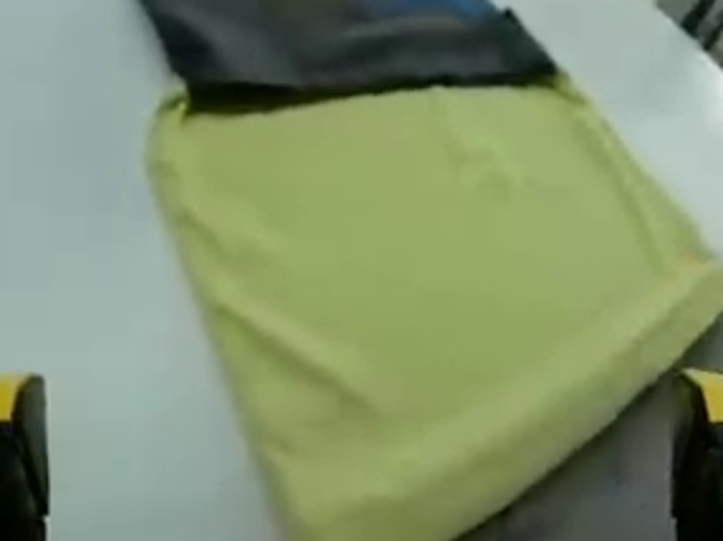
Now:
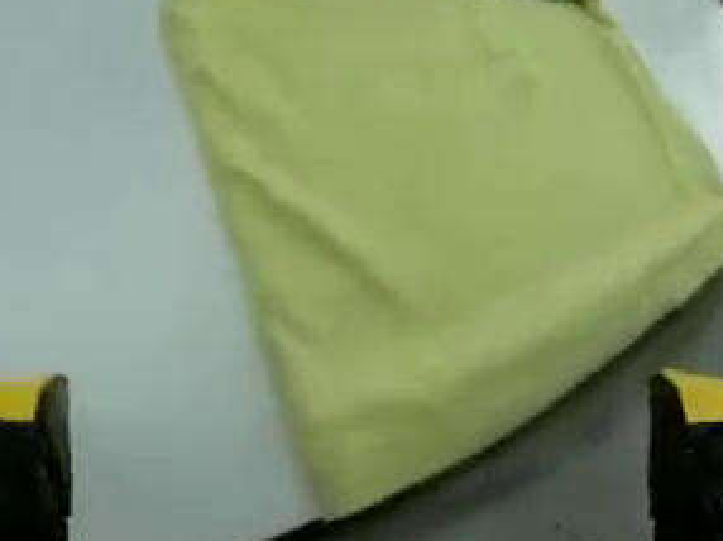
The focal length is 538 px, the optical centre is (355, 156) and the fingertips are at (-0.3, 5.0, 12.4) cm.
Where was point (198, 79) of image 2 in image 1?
[183, 221]
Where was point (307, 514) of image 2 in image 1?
out of view
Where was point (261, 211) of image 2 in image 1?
[248, 344]
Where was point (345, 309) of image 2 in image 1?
[327, 425]
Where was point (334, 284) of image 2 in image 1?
[316, 402]
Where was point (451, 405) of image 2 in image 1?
[432, 498]
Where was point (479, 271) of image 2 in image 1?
[452, 376]
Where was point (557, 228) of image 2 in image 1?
[529, 324]
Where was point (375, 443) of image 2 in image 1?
[362, 536]
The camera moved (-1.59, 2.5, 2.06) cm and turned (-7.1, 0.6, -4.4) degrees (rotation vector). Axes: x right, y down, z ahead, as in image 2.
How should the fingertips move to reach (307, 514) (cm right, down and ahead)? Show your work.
In image 1: out of view, so can't triangulate
Estimated depth ≈ 13.2 cm
Right of the camera ≈ -1.4 cm
Down from the camera ≈ 10.5 cm
Offset = (right, down, depth) − fingertips = (-1.4, 10.5, 13.2) − (-0.3, 5.0, 12.4) = (-1.1, 5.5, 0.8) cm
Between the fingers? no
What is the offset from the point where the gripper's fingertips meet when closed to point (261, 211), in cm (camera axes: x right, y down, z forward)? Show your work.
In image 1: (248, 344)
Lens distortion: too large to triangulate
Estimated depth ≈ 18.5 cm
Right of the camera = (x − centre x) × depth ÷ focal length = (261 − 355) × 18.5 ÷ 538 = -3.2 cm
Down from the camera = (y − centre y) × depth ÷ focal length = (211 − 156) × 18.5 ÷ 538 = 1.9 cm
Offset = (right, down, depth) − fingertips = (-3.2, 1.9, 18.5) − (-0.3, 5.0, 12.4) = (-2.9, -3.1, 6.1) cm
Between the fingers? no
